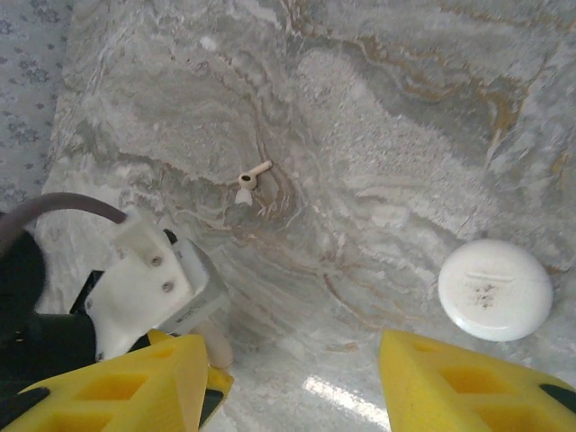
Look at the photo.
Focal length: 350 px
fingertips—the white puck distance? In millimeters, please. about 120 mm
